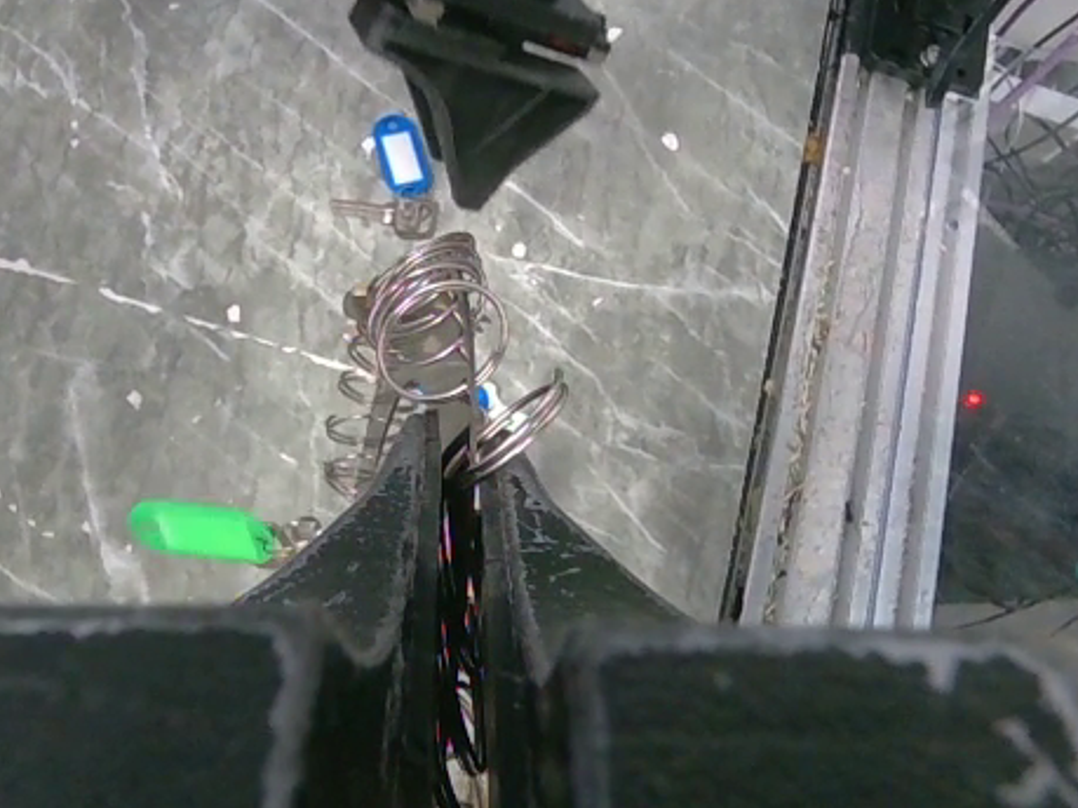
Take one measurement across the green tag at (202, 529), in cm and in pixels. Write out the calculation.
True span ≈ 6.4 cm
Endpoints: (129, 519), (276, 541)
Apparent span = √((276 − 129)² + (541 − 519)²) = 149 px
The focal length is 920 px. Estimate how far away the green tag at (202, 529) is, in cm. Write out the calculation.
Distance from the camera = focal length × true span / apparent span = 920 × 6.4 / 149 = 39.5 cm
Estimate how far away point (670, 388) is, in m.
0.447
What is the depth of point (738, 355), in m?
0.457
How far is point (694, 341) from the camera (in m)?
0.457
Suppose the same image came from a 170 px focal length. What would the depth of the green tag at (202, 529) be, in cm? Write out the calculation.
Distance from the camera = focal length × true span / apparent span = 170 × 6.4 / 149 = 7.3 cm
